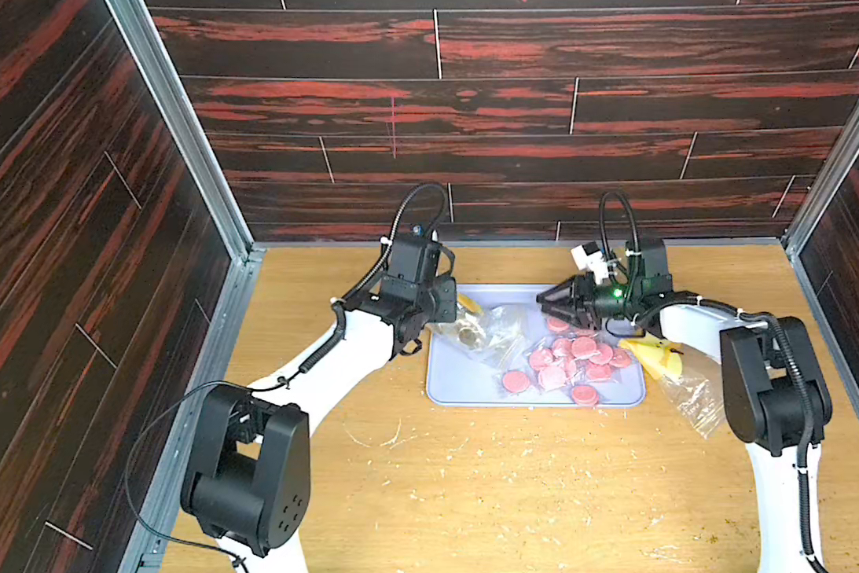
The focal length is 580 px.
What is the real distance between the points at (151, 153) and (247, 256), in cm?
31.9
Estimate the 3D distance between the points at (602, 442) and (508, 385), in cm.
18.1
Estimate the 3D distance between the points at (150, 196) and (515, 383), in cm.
67.7
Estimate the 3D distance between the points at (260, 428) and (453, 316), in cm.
37.0
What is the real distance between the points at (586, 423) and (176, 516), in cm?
65.5
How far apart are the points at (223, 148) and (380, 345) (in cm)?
65.7
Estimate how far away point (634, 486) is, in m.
0.900
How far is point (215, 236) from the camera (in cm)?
118.2
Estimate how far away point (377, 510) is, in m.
0.877
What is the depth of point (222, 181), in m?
1.126
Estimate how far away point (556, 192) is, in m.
1.136
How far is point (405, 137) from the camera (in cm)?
103.2
